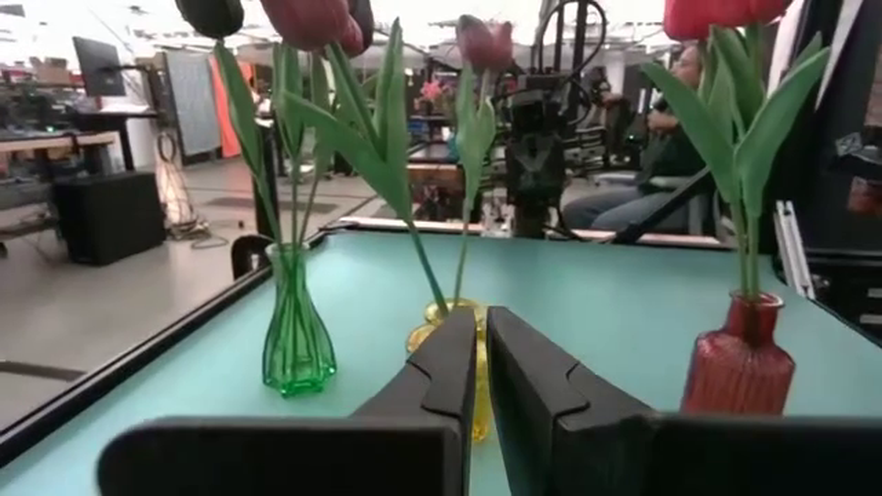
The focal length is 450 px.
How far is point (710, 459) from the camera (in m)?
0.04
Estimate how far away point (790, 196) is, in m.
0.67
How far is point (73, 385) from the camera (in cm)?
37.6
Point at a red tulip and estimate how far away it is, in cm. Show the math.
Location: (310, 21)
Edges: (273, 25), (347, 25)
Size in the image = 347 - 273 = 74 px
Physical size ~ 3.5 cm
Depth = focal length * physical size / size in the image = 450 * 3.5 / 74 = 21.3 cm
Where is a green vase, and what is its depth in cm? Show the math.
Location: (298, 349)
Edges: (299, 248), (299, 393)
Size in the image = 393 - 248 = 145 px
Physical size ~ 12.8 cm
Depth = focal length * physical size / size in the image = 450 * 12.8 / 145 = 39.7 cm
